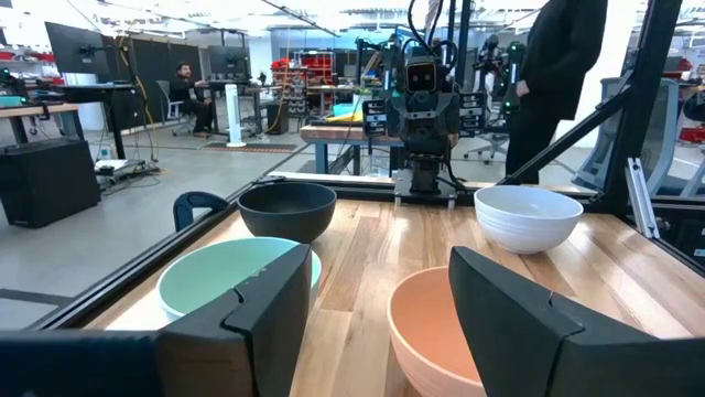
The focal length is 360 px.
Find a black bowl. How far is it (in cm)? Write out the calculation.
Pixel: (278, 202)
Edge pixels: (237, 202), (331, 217)
Span in the image = √((331 − 237)² + (217 − 202)²) = 95 px
Real span ≈ 14.8 cm
Depth = focal length × real span ÷ span in the image = 360 × 14.8 ÷ 95 = 56.1 cm
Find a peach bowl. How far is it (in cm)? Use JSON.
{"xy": [426, 319], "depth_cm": 33.2}
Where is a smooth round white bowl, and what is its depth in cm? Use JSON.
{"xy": [527, 226], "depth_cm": 48.6}
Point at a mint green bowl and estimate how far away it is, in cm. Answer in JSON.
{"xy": [209, 270], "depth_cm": 38.5}
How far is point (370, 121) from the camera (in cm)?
56.5
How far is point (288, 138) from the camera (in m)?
5.461
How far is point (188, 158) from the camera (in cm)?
471.7
